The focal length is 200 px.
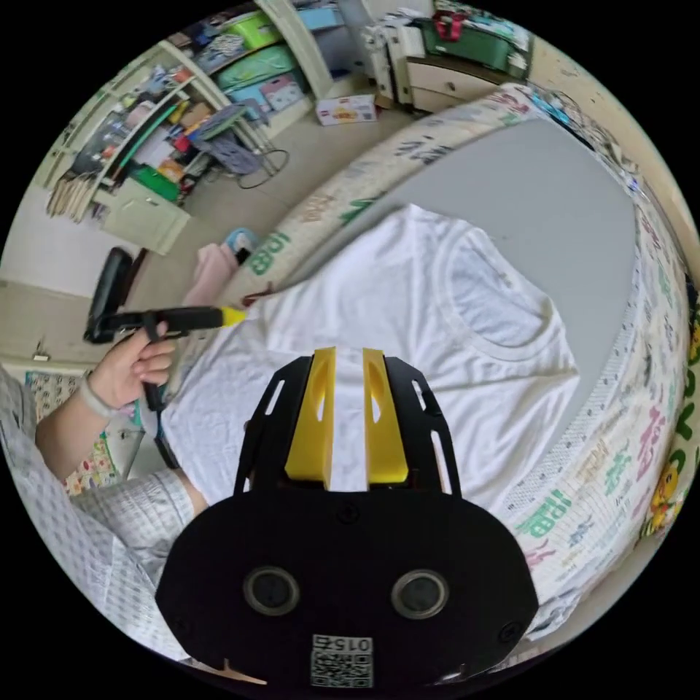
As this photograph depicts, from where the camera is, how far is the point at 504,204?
22.7cm

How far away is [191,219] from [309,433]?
2.00 meters

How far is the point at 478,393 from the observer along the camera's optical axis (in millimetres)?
229

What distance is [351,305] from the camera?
10.89 inches

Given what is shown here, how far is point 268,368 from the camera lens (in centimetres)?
30.1

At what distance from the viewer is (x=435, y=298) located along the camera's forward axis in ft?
0.82

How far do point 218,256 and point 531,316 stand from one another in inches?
30.19

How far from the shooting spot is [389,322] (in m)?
0.26

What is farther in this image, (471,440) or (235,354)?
(235,354)

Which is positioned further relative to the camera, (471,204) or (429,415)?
(471,204)

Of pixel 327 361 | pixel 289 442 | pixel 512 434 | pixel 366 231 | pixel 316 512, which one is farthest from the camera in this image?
pixel 366 231

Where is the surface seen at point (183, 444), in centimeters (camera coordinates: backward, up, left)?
(-33.3, -19.5, 37.0)

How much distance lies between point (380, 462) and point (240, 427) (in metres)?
0.33

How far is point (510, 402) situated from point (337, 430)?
239 mm

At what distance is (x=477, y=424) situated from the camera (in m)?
0.23

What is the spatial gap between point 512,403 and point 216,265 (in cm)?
75.7

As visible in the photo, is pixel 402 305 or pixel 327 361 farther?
pixel 402 305

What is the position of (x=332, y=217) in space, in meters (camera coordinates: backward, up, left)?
(-0.314, 0.244, 0.035)

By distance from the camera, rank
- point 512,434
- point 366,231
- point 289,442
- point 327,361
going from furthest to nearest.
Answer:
point 366,231
point 512,434
point 327,361
point 289,442

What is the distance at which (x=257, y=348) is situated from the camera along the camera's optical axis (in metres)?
0.31

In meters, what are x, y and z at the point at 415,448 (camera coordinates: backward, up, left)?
(-0.065, -0.032, -0.022)

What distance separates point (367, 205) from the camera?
29.7 centimetres

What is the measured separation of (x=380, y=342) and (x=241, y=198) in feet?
4.75
